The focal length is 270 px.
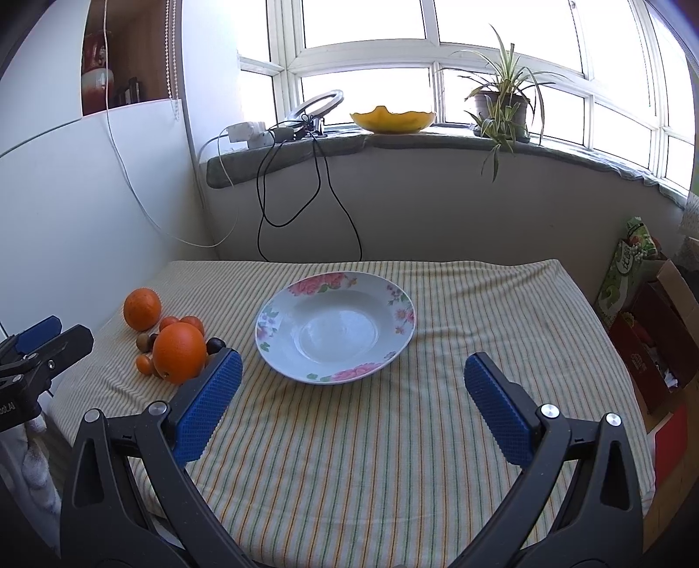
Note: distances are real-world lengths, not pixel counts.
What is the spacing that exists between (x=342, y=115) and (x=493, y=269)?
110.6 centimetres

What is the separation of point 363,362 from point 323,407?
0.192 ft

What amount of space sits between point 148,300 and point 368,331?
333mm

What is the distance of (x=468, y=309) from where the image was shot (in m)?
0.317

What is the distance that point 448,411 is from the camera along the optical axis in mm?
205

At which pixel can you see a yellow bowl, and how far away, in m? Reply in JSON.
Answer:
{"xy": [392, 119], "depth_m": 0.462}

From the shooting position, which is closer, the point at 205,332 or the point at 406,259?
the point at 205,332

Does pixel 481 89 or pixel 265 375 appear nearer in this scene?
pixel 265 375

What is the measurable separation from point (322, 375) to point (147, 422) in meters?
0.189

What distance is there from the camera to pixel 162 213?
1.644ft

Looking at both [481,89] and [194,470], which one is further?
[481,89]

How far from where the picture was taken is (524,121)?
1.269ft

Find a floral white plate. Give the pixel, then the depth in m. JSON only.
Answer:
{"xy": [334, 326], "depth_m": 0.312}

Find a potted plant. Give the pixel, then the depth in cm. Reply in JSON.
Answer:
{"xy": [503, 105], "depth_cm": 36.3}

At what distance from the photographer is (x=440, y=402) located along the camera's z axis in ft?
0.704

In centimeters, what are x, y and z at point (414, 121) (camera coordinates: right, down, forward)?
(13.0, -32.0, 47.7)

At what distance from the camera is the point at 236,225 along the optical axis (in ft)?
2.109

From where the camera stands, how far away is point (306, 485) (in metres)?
0.160

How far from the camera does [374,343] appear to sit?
276 millimetres

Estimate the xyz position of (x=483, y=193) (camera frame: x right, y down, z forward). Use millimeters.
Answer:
(281, -176, 504)
